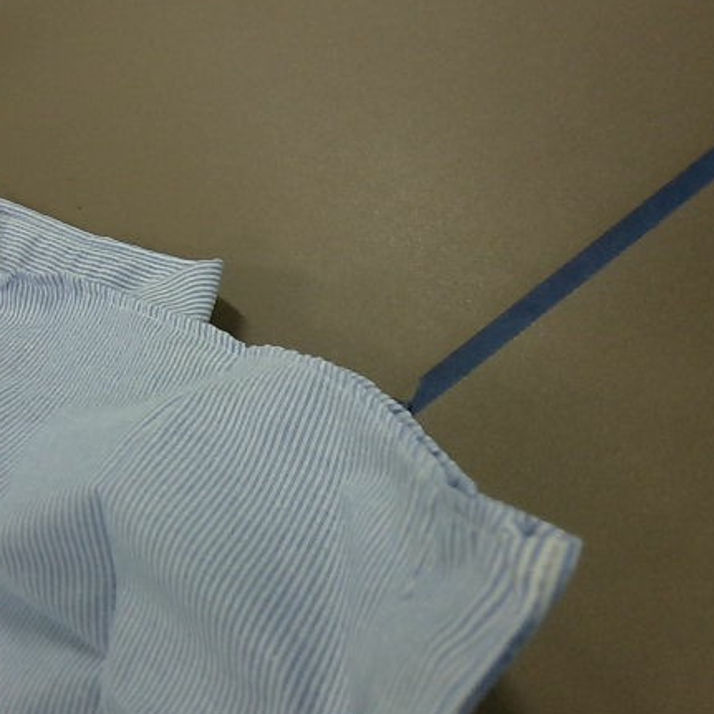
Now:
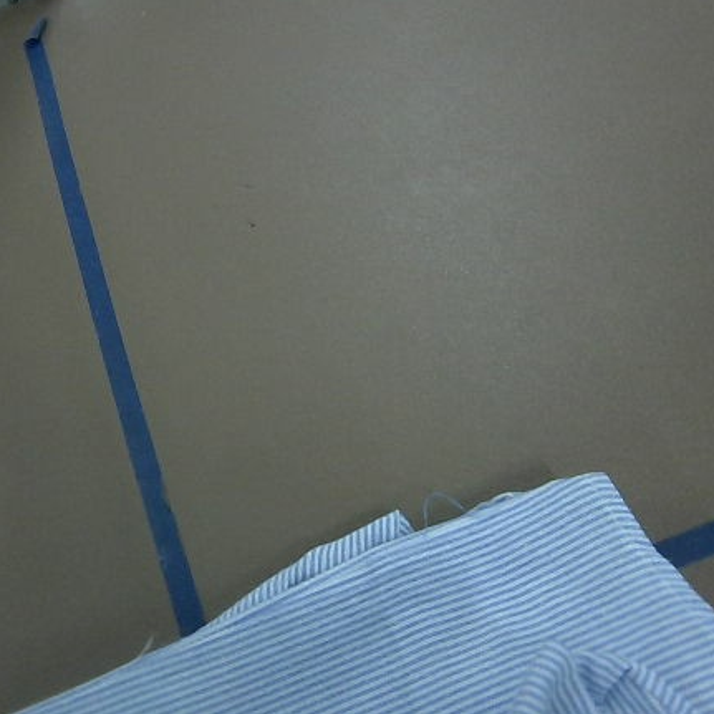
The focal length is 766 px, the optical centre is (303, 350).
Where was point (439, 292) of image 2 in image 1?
[243, 206]
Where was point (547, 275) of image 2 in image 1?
[330, 161]
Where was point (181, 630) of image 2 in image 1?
hidden
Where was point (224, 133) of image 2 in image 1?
[43, 144]
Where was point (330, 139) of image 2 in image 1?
[132, 119]
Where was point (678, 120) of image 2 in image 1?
[415, 4]
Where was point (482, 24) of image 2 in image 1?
out of view
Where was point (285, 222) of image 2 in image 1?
[105, 196]
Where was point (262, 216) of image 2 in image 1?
[85, 197]
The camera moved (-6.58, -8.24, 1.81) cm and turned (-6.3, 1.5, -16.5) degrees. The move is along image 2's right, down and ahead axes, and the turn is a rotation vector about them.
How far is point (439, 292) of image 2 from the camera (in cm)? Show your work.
Same point in image 1: (243, 206)
Lens distortion: small
With the camera's turn undone = (243, 206) rotated by (6.3, -1.5, 16.5) degrees = (278, 103)
Disparity in y = 103 - 292 = -189 px
Pixels from centre = 103 - 350 = -247 px
Depth = (focal length · move down - pixels from centre · move ahead) / disparity = (766 · (-8.24) - (-247) · 1.81) / (-189) = (-6311.84 - (-447.07)) / (-189) = -5864.77 / (-189) = 31.0 cm
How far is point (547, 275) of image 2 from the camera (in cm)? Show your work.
Same point in image 1: (330, 161)
Lens distortion: small
With the camera's turn undone = (330, 161) rotated by (6.3, -1.5, 16.5) degrees = (377, 84)
Disparity in y = 84 - 275 = -191 px
Pixels from centre = 84 - 350 = -266 px
Depth = (focal length · move down - pixels from centre · move ahead) / disparity = (766 · (-8.24) - (-266) · 1.81) / (-191) = (-6311.84 - (-481.46)) / (-191) = -5830.38 / (-191) = 30.5 cm
